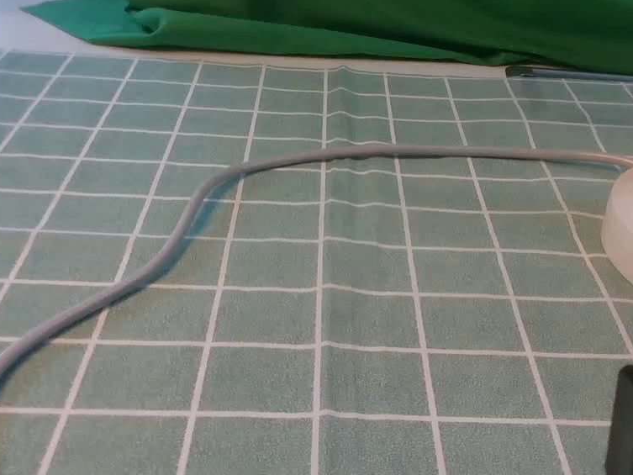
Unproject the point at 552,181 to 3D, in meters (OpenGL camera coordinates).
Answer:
(0.147, 0.035, -0.462)

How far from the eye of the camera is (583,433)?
297mm

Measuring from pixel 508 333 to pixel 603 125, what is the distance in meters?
0.248

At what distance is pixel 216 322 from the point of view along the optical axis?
34.8 cm

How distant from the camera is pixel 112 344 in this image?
1.100 ft

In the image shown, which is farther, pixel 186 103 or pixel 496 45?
pixel 496 45

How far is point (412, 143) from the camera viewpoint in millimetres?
500

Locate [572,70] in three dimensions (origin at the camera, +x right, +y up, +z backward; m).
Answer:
(0.209, 0.137, -0.605)

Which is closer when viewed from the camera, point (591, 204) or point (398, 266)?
point (398, 266)

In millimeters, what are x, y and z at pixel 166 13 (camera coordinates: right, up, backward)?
(-118, 177, -614)

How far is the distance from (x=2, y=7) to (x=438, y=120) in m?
0.404

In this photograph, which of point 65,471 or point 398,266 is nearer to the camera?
point 65,471

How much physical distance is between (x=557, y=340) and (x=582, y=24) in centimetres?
33.7

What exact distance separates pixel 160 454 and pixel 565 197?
28.2 centimetres

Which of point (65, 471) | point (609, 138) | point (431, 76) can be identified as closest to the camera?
point (65, 471)

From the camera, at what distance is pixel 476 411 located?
30.6cm

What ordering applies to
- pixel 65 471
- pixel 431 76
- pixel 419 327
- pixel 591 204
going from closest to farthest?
pixel 65 471 < pixel 419 327 < pixel 591 204 < pixel 431 76

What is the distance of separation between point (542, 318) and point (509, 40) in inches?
12.68

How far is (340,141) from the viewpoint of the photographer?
1.632 feet

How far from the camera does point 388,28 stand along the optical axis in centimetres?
61.7

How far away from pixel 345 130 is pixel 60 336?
24.4 centimetres

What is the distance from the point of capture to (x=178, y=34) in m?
0.608

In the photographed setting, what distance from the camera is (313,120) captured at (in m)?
0.523
